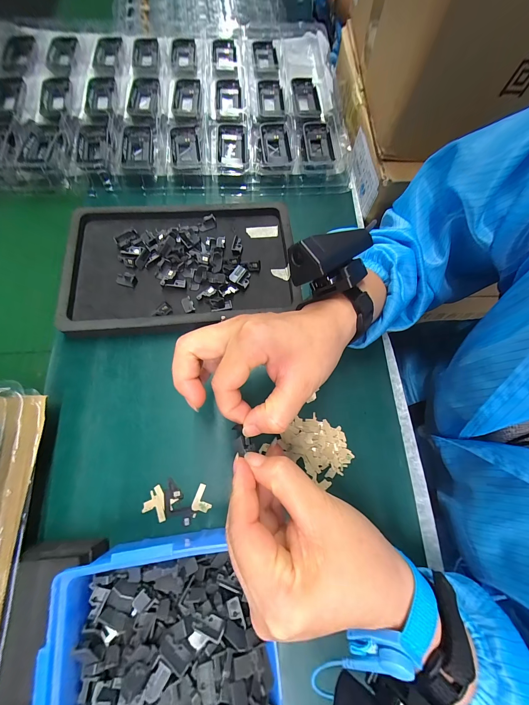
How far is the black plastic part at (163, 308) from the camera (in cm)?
27.4
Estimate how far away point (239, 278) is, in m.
0.289
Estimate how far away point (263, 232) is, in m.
0.320
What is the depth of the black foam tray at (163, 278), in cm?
29.4
